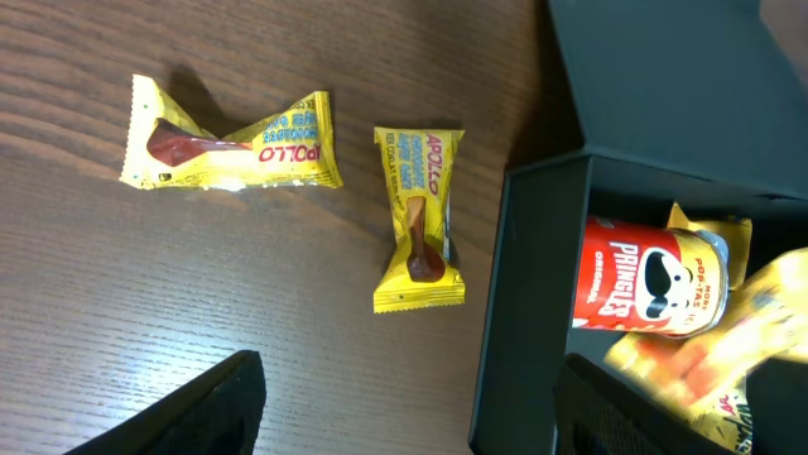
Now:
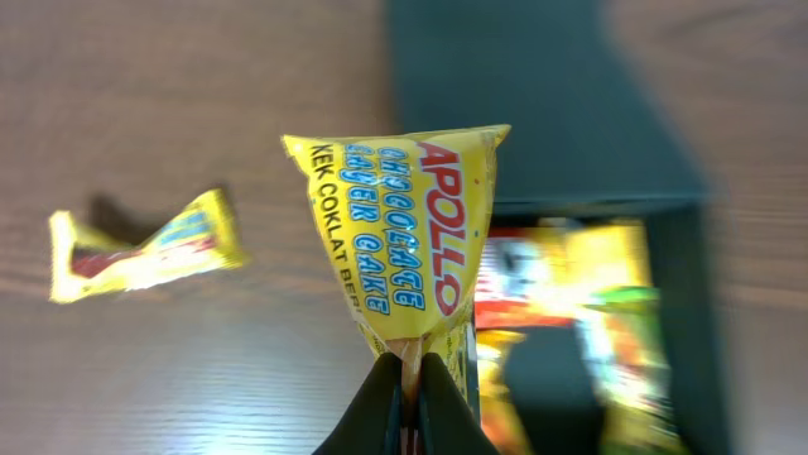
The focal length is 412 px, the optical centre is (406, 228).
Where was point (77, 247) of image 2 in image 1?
[163, 123]
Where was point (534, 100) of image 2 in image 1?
[689, 70]
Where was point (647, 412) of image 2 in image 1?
[725, 417]
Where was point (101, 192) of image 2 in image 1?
[183, 66]
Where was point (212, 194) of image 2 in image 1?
[321, 96]
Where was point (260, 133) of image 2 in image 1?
[377, 39]
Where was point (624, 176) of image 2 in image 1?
[782, 170]
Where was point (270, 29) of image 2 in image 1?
out of view
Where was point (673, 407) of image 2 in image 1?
[747, 416]
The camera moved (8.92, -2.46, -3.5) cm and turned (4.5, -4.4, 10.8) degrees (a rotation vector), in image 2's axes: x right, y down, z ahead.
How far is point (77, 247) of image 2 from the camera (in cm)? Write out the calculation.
Match in image 1: (163, 123)
Lens distortion: small
With the camera's turn undone = (163, 123) rotated by (-4.5, 4.4, -10.8) degrees = (195, 202)
Shift in x = 195 - 77 = 118 px
Pixels from centre = 195 - 406 = -211 px
Depth = (focal length × move right - pixels from centre × move ahead) / shift = (412 × 8.92 - (-211) × (-3.5)) / 118 = (3675.04 - 738.5) / 118 = 2936.54 / 118 = 24.9 cm
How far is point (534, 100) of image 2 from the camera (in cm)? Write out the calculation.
Match in image 1: (689, 70)
Lens distortion: small
With the camera's turn undone = (689, 70) rotated by (-4.5, 4.4, -10.8) degrees = (694, 45)
Shift in x = 694 - 534 = 160 px
Pixels from centre = 694 - 406 = 288 px
Depth = (focal length × move right - pixels from centre × move ahead) / shift = (412 × 8.92 - 288 × (-3.5)) / 160 = (3675.04 - (-1008)) / 160 = 4683.04 / 160 = 29.3 cm
